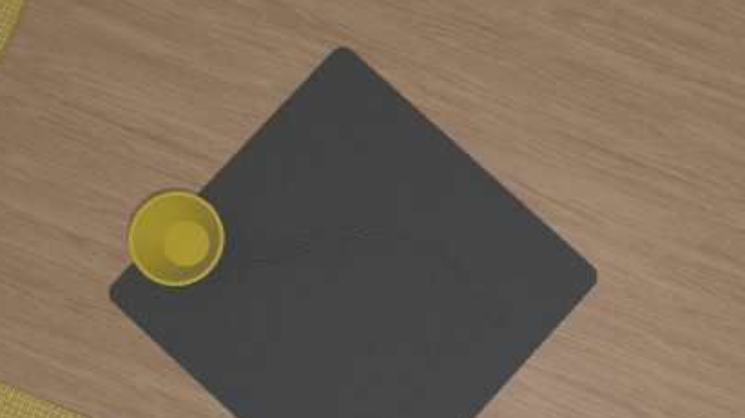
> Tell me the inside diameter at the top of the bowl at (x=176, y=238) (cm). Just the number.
9.6
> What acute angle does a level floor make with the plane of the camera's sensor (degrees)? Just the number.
10
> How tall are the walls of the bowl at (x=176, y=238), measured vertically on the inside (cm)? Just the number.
4.2
